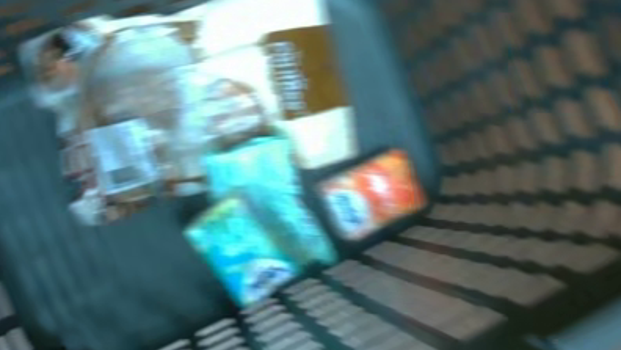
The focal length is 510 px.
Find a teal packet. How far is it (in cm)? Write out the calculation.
Pixel: (229, 236)
Edges: (210, 209), (272, 292)
Span in the image = sqrt((272 - 210)^2 + (292 - 209)^2) = 104 px
Actual span: about 7.7 cm
Distance = focal length * actual span / span in the image = 510 * 7.7 / 104 = 37.8 cm
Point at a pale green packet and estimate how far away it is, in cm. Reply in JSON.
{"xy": [253, 170], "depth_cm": 39.3}
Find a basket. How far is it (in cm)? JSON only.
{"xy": [560, 121], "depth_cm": 31.3}
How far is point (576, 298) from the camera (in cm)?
22.3
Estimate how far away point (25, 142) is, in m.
0.387
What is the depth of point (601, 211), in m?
0.287
